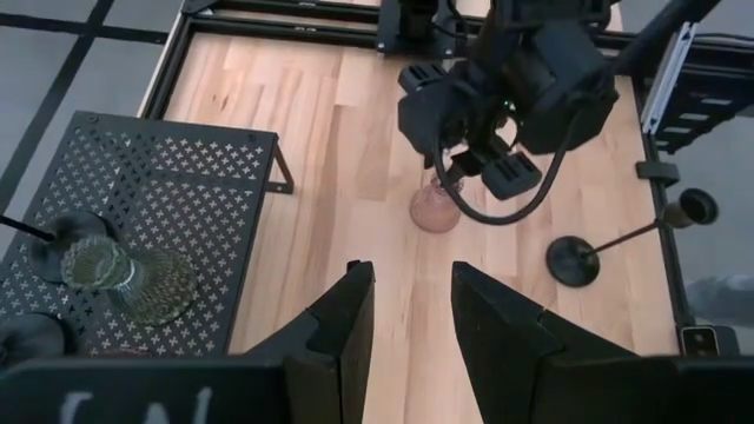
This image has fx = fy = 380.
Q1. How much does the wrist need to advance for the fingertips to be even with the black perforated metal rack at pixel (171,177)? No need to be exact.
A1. That'd be 27 centimeters.

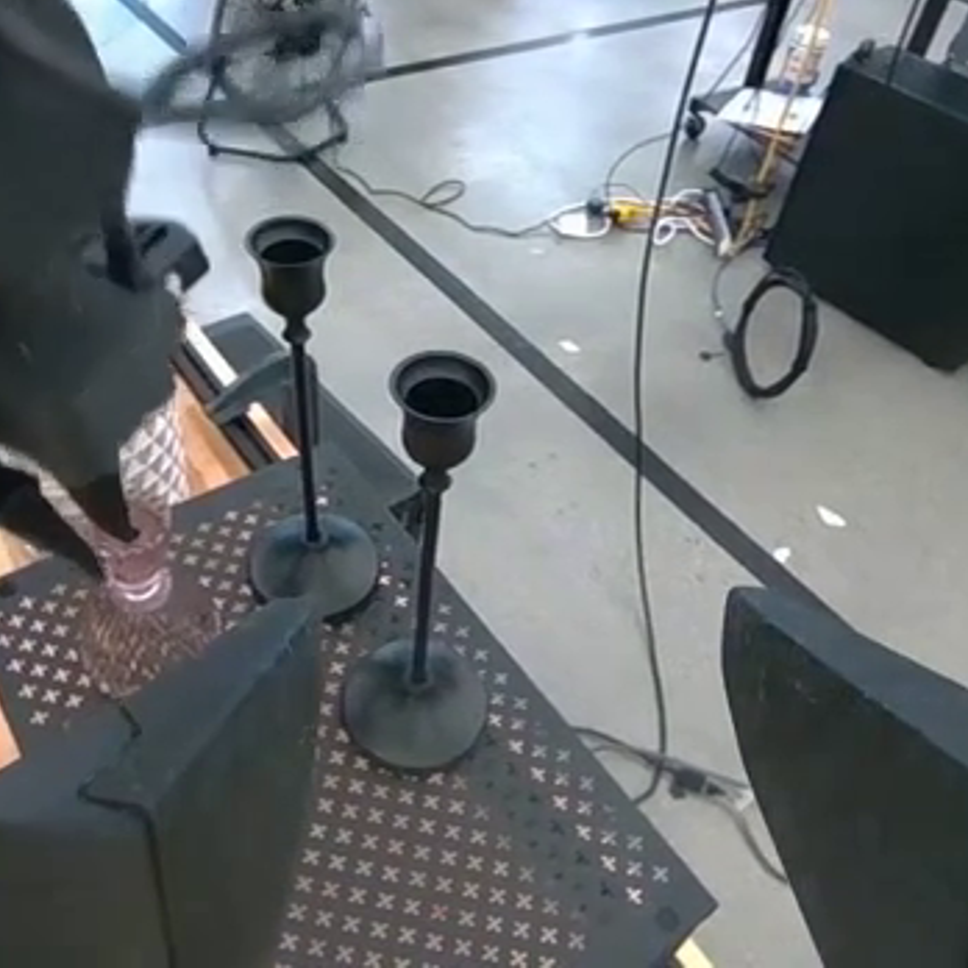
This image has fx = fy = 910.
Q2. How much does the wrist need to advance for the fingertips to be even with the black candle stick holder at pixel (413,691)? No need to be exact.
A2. That'd be 26 centimeters.

